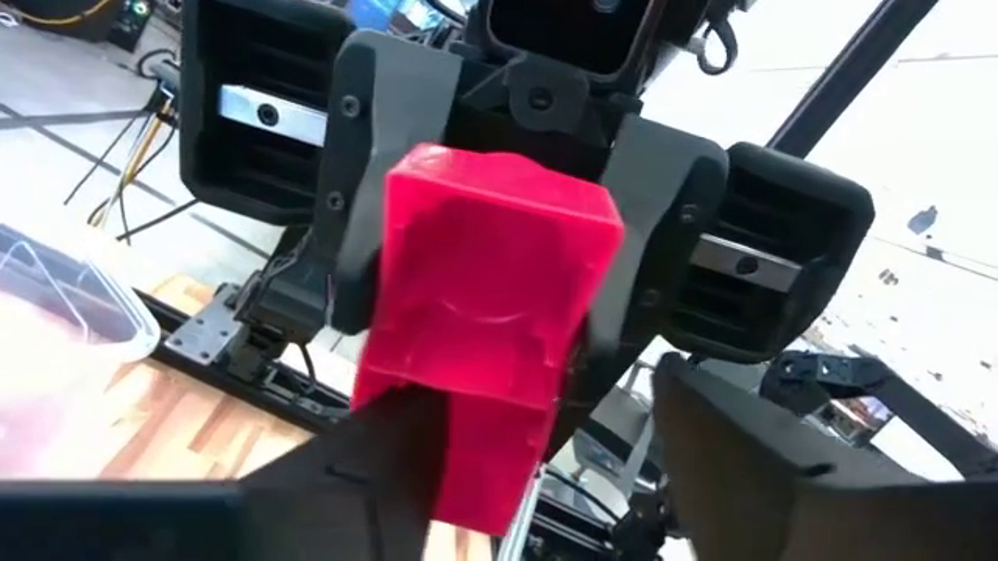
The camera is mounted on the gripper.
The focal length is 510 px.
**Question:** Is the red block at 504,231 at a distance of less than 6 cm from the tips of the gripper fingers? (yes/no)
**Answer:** Yes

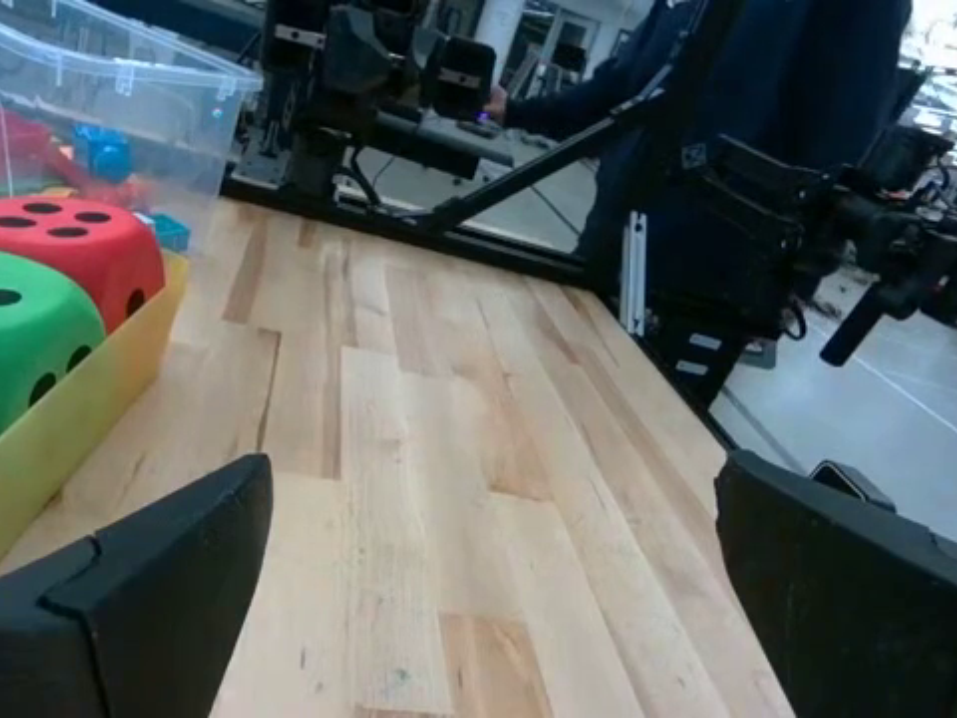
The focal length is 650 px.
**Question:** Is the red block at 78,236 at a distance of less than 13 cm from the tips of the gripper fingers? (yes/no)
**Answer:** No

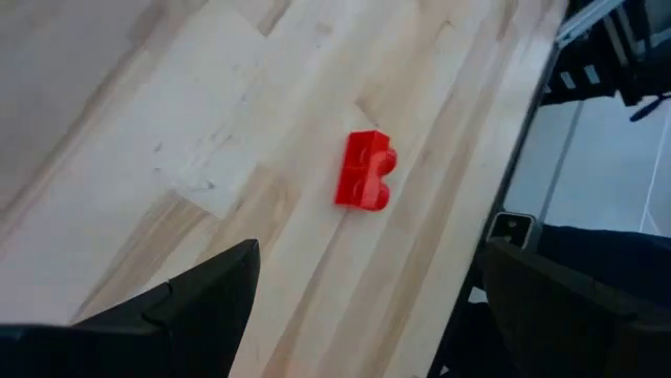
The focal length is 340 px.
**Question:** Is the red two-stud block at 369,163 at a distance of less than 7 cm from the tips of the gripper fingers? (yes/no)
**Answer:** No

